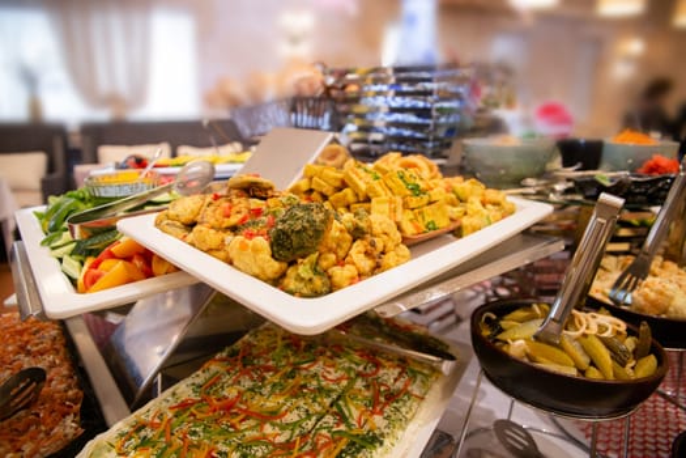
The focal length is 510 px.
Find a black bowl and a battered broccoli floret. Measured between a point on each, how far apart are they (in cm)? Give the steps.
Black bowl: at (558, 384), depth ≈ 62.6 cm
Battered broccoli floret: at (299, 230), depth ≈ 59.0 cm
Difference across the image ≈ 37.0 cm
Depth difference = 62.6 - 59.0 = 3.6 cm
Distance = √(difference across the image² + depth difference²) = √(37.0² + 3.6²) = 37.2 cm
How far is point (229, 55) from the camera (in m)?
0.750
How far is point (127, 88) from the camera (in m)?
0.922
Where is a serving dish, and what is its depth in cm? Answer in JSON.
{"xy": [345, 297], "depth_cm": 53.6}
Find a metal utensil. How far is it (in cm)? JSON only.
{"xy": [582, 266], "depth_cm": 63.9}
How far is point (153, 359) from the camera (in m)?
0.850
